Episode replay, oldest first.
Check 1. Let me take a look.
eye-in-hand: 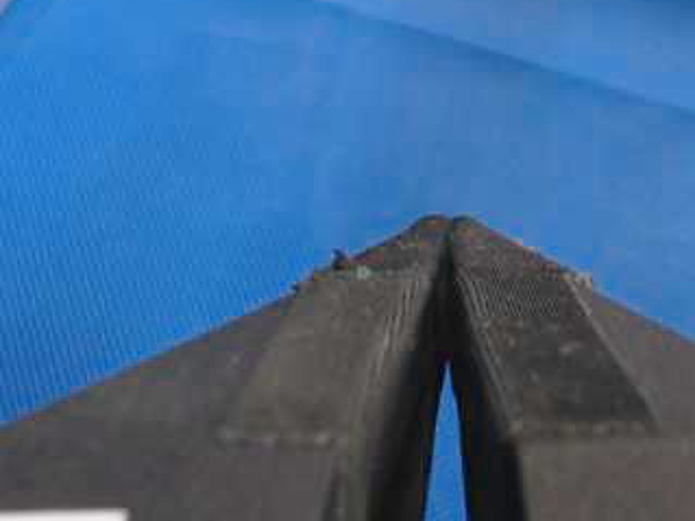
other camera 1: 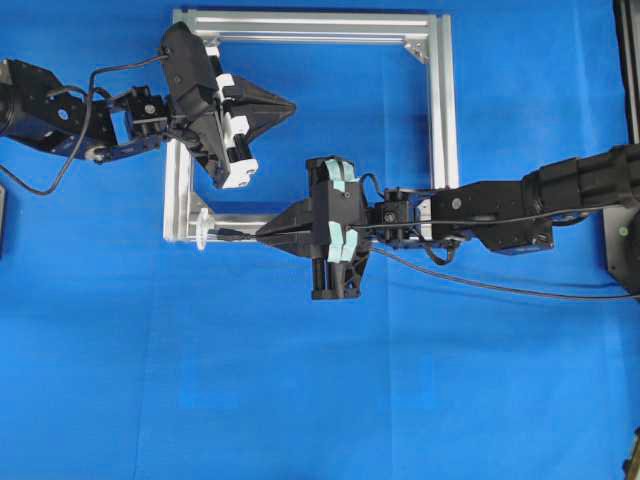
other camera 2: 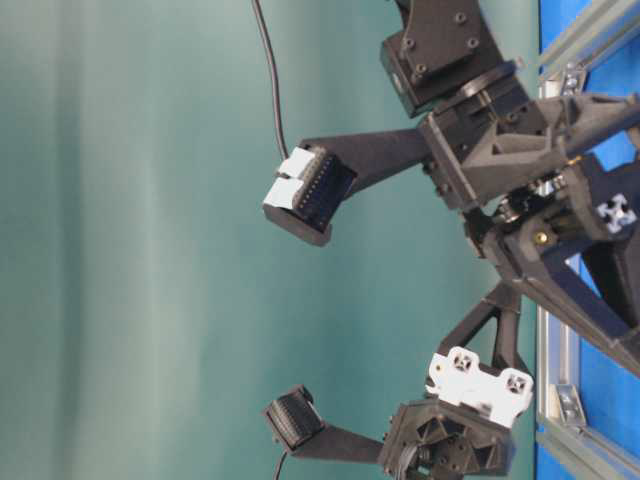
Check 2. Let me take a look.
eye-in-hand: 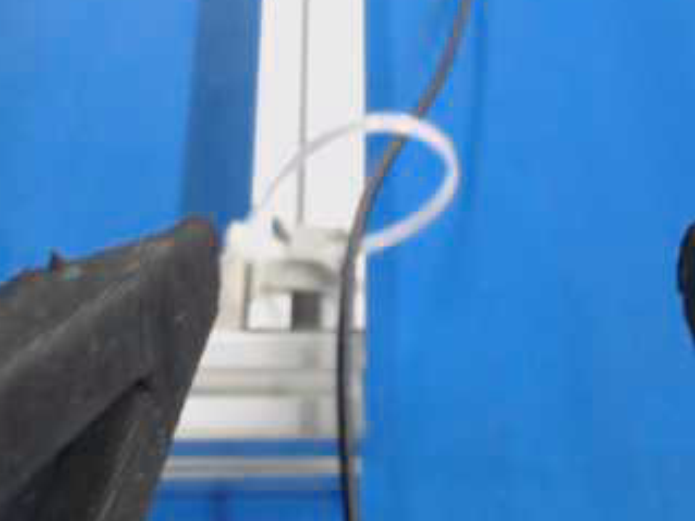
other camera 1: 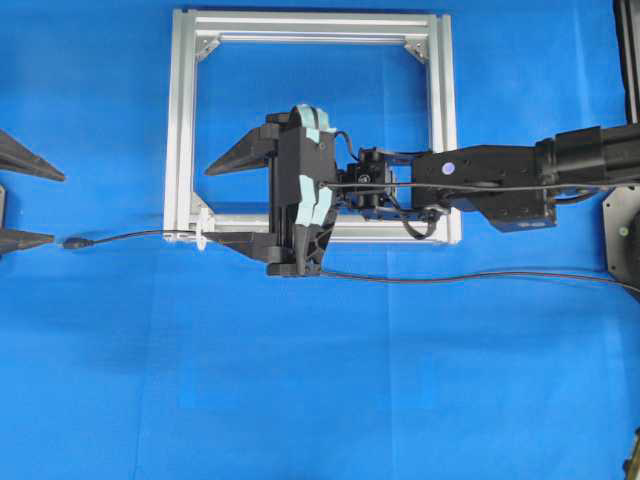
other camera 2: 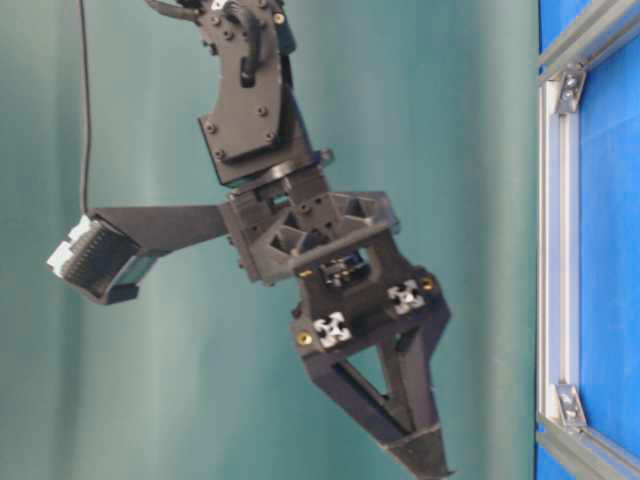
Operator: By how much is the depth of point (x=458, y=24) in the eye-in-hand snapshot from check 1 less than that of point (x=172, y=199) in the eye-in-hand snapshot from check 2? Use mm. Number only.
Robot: 114
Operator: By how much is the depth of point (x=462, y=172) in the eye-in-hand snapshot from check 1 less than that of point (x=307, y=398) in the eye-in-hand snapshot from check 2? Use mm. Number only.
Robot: 76
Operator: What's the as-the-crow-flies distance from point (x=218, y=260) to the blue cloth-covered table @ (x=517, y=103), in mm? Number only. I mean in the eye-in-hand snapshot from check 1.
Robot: 70
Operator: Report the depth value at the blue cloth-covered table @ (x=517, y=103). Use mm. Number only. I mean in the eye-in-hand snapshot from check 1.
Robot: 277
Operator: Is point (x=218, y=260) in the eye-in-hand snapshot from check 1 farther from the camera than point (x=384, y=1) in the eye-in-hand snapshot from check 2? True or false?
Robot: false
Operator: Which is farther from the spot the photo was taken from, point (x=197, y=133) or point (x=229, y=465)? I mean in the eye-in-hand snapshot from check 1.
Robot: point (x=197, y=133)
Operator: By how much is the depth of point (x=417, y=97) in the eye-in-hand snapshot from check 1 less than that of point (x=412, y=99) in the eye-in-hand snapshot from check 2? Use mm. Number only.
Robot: 152
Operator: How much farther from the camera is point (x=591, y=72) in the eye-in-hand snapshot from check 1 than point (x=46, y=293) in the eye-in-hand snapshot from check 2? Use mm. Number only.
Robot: 165
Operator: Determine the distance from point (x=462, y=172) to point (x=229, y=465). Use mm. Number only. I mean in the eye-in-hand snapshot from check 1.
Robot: 196
